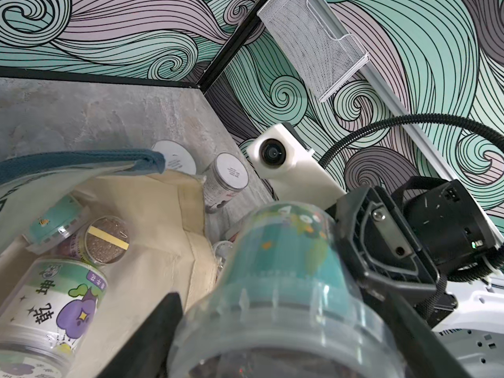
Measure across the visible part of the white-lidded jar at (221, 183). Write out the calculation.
Real size ≈ 7.9 cm
Opposite edges: (207, 166), (233, 197)
Size in the image = √((233 - 207)² + (197 - 166)²) = 40 px
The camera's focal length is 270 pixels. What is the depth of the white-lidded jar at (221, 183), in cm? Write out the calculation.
Distance from the camera = focal length × real size / size in the image = 270 × 7.9 / 40 = 53.3 cm
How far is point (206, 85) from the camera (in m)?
0.890
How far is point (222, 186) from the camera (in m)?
0.532
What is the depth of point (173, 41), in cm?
68.3
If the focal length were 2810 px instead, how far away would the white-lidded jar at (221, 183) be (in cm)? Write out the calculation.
Distance from the camera = focal length × real size / size in the image = 2810 × 7.9 / 40 = 555.0 cm
